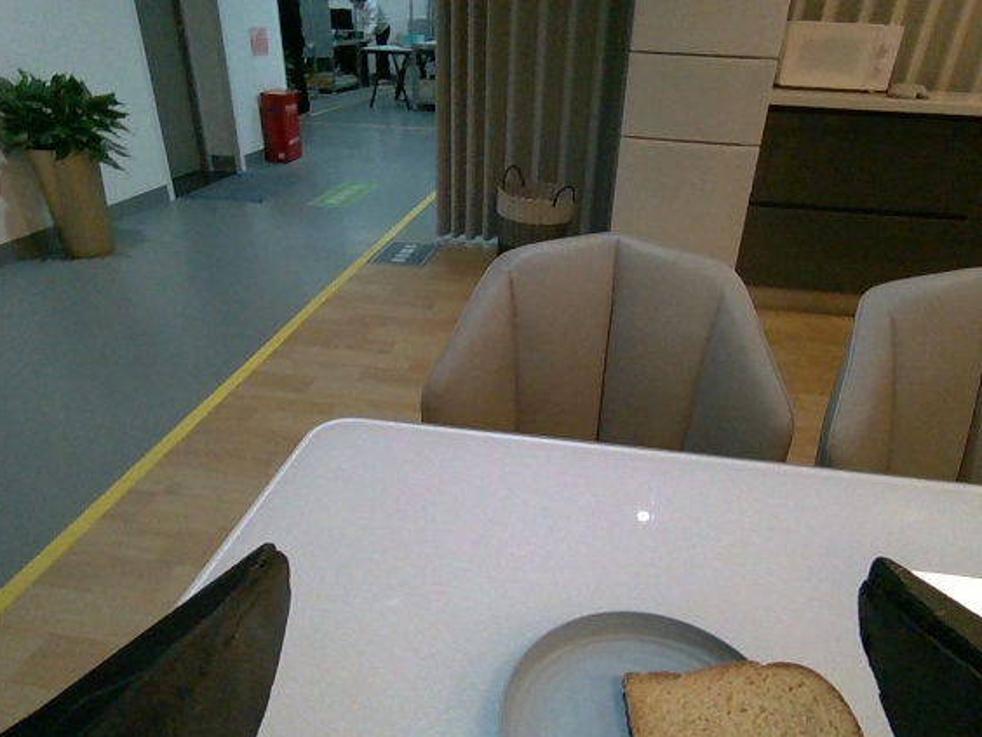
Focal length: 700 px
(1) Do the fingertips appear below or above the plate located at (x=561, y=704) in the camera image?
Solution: The fingertips appear above the plate located at (x=561, y=704) in the camera image.
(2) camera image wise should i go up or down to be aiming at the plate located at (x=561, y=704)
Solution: The gripper should go down.
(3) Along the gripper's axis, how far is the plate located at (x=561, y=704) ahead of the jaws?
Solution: About 9.9 inches along the axis.
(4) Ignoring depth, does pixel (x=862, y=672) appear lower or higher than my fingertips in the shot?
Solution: In the shot, pixel (x=862, y=672) appears lower than the fingertips.
